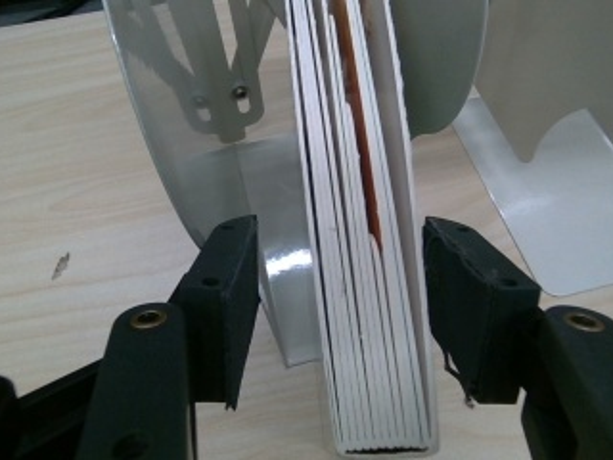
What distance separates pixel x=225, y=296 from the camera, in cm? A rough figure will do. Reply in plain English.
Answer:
Along the camera's viewing axis, pixel x=225, y=296 is 7 centimetres out.
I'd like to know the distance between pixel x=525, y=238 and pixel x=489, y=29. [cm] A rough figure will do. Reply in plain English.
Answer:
Measured in 3D, the distance from pixel x=525, y=238 to pixel x=489, y=29 is 11 centimetres.
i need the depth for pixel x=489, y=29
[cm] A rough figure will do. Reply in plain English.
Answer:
From the viewpoint of this photo, pixel x=489, y=29 is 22 centimetres away.
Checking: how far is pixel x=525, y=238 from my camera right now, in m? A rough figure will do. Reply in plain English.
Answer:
Looking through the camera, pixel x=525, y=238 is about 0.22 metres away.
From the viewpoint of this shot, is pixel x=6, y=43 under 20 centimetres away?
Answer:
No.
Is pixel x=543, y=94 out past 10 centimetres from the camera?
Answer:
Yes.
